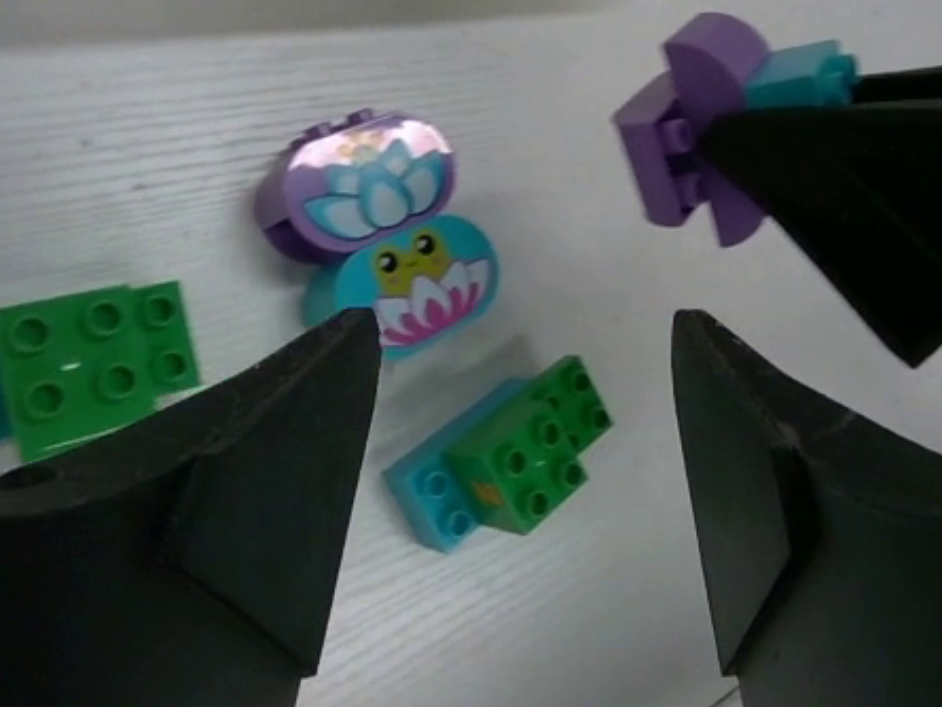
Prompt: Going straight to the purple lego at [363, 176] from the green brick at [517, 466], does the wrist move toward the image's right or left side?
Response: left

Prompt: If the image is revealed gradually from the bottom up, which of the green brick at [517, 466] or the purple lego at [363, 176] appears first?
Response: the green brick

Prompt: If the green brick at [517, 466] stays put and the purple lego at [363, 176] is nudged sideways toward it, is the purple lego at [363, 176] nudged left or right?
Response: right

